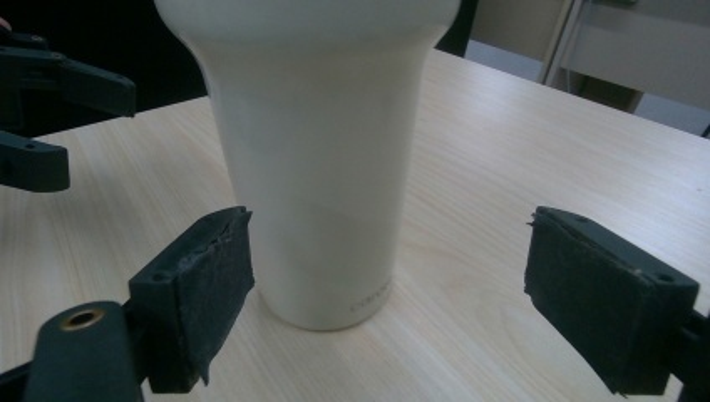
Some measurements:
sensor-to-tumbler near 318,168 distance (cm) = 12.5
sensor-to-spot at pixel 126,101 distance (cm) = 22.4
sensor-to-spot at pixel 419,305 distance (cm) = 20.0
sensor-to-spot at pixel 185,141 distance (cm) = 32.7
